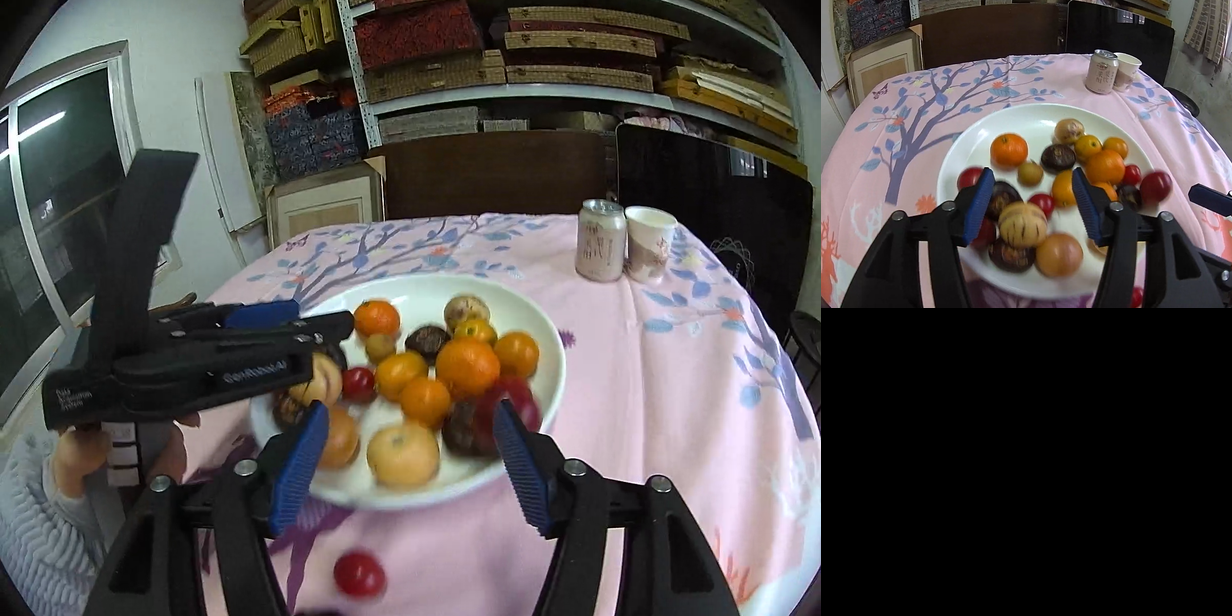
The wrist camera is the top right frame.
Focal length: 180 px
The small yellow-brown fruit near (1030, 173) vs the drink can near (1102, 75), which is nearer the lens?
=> the small yellow-brown fruit
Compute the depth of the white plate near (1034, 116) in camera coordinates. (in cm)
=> approximately 27.4 cm
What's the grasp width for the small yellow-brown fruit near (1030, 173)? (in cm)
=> approximately 2.9 cm
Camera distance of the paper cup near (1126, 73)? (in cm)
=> approximately 36.2 cm
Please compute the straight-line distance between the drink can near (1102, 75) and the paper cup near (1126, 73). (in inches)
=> approximately 2.8 in
